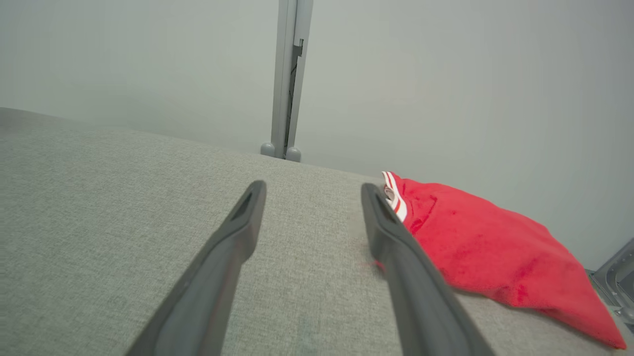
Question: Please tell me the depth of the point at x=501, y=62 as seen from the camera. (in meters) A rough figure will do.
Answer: 0.47 meters

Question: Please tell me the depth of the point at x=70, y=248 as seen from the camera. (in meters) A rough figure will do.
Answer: 0.17 meters

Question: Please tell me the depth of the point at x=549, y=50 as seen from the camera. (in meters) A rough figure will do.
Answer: 0.45 meters

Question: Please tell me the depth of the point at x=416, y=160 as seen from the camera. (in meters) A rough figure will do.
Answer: 0.61 meters

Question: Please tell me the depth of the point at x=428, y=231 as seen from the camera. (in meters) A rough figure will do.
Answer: 0.22 meters

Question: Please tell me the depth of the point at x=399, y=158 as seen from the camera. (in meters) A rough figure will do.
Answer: 0.61 meters

